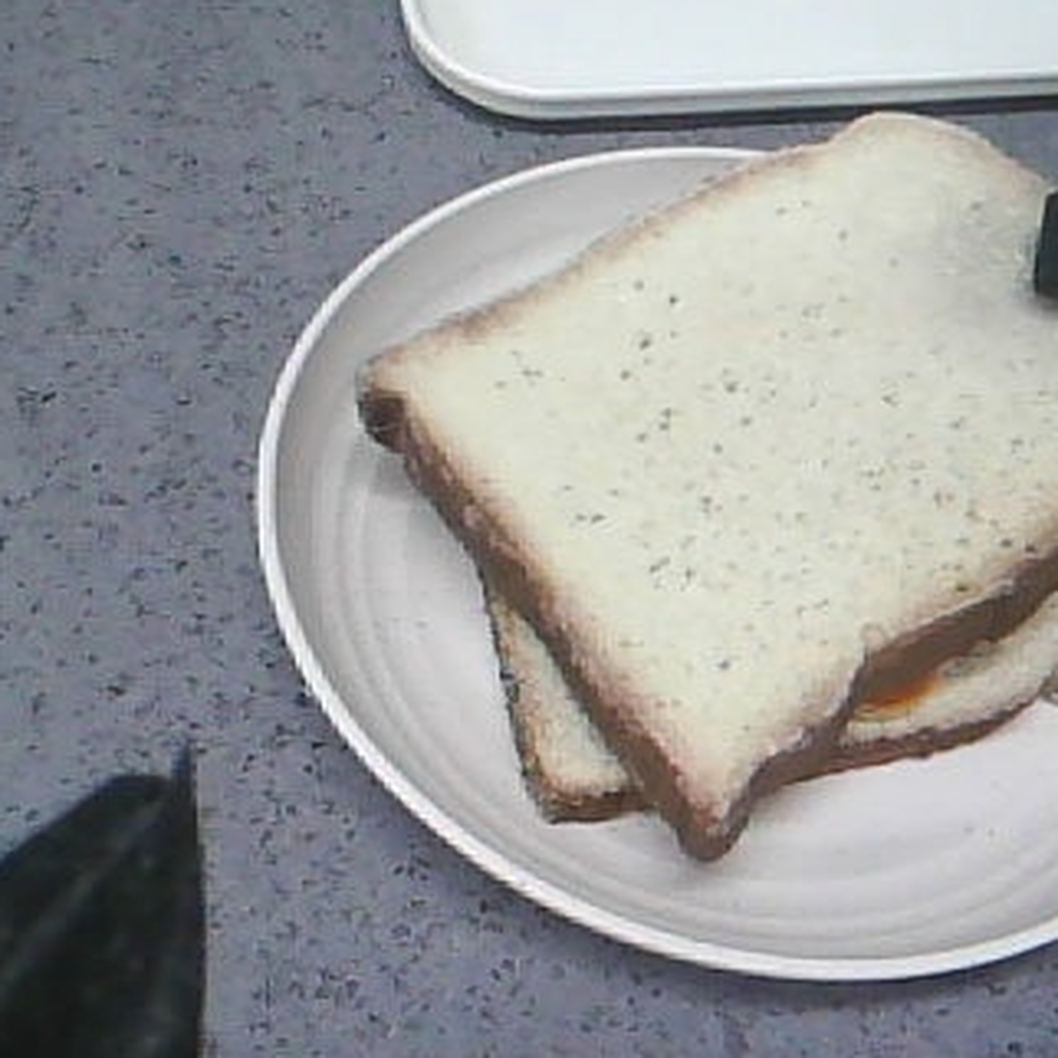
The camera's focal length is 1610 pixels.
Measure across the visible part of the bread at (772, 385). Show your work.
Actual size ≈ 10.8 cm
Edge pixels: (647, 218), (969, 646)
Size in the image = √((969 − 647)² + (646 − 218)²) = 536 px
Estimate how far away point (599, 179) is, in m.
0.362
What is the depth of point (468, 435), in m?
0.285
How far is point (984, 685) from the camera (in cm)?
30.0
